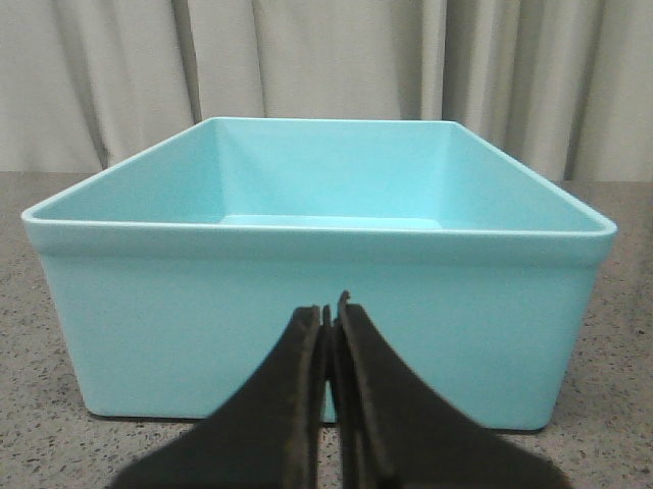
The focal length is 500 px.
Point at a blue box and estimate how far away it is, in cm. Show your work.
Location: (182, 255)
Edge pixels: (41, 260), (594, 278)
Size in the image = √((594 - 41)² + (278 - 260)²) = 553 px
True size ≈ 21.9 cm
Depth = focal length · true size / size in the image = 500 · 21.9 / 553 = 19.8 cm
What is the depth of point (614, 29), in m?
0.645
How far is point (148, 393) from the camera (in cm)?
22.8
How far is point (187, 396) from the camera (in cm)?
22.9
